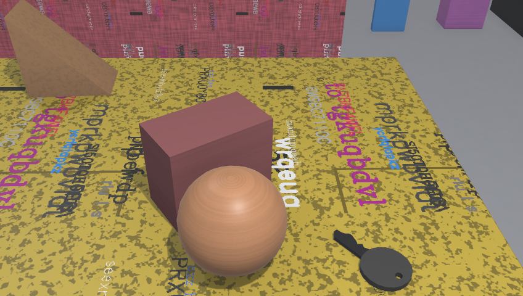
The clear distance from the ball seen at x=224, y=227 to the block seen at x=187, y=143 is 0.4 centimetres.
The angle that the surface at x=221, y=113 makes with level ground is 0°.
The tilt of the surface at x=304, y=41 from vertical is 0°.
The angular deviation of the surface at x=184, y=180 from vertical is 0°.
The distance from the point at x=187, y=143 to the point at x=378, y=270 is 12.2 centimetres.
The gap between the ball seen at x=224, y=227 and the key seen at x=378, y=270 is 3.6 centimetres.
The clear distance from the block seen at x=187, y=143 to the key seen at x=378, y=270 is 5.2 centimetres.
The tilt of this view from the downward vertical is 54°.
